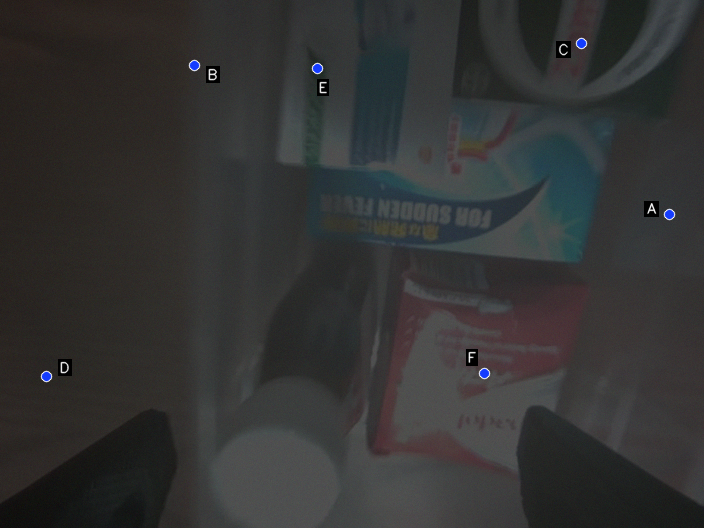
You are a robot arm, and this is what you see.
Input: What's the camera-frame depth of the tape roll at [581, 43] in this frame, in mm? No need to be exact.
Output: 129 millimetres
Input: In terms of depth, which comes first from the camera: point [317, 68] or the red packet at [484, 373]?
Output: Point [317, 68]
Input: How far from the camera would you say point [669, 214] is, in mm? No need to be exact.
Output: 198 millimetres
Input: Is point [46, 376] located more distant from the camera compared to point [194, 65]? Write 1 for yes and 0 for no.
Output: 1
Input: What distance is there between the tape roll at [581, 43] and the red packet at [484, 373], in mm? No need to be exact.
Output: 111 millimetres
